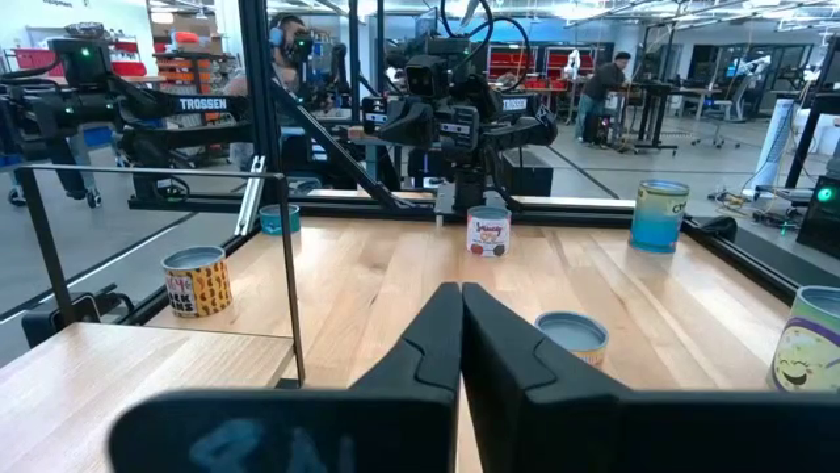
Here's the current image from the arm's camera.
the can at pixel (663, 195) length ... 10.8 centimetres
